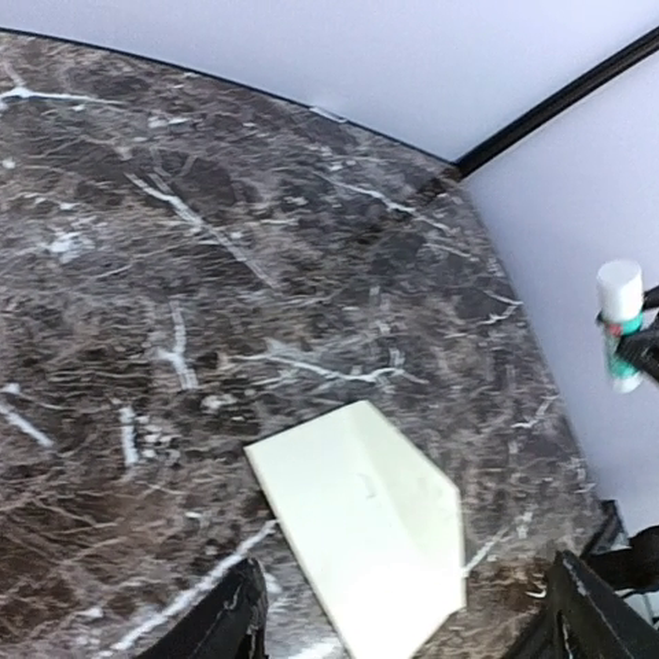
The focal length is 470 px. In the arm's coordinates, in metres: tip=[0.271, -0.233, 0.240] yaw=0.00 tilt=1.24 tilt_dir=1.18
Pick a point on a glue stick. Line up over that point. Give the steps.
Glue stick: at (621, 287)
Going straight down, the gripper lands at: (126, 586)
Gap right in the image ≈ 0.121 m
Gap up in the image ≈ 0.139 m
Image right, in the arm's axes = (cos(yaw), sin(yaw)) = (cos(0.00), sin(0.00)) = (1.000, 0.000)
Image up, in the arm's axes = (-sin(yaw), cos(yaw)) = (0.000, 1.000)
Move = gap right * image right + gap up * image up = 0.121 * (1.000, 0.000) + 0.139 * (0.000, 1.000) = (0.121, 0.139) m
Goal = tip + move = (0.271, -0.233) + (0.121, 0.139) = (0.392, -0.094) m
Distance to move = sqrt(0.121^2 + 0.139^2) = 0.184 m
Already lined up (within 0.02 m)? 0.184 >= 0.02, so no
